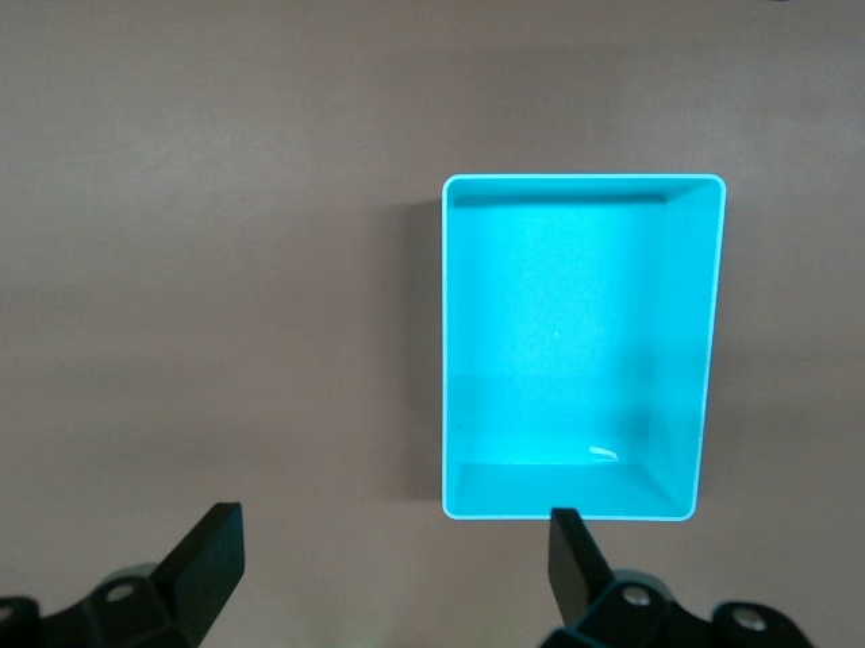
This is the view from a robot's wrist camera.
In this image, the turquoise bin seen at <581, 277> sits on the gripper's right.
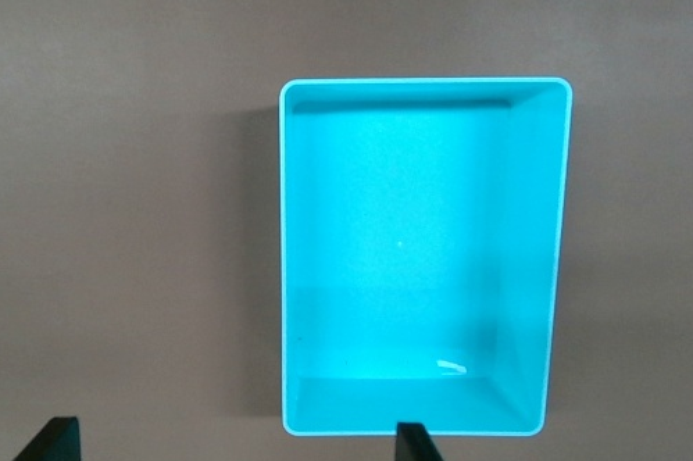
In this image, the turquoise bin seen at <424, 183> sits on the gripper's right.
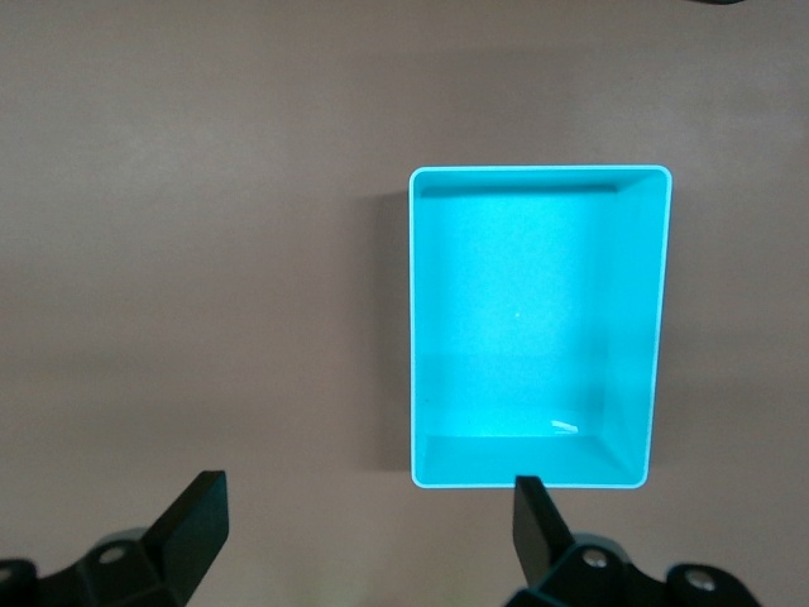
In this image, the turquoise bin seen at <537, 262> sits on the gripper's right.
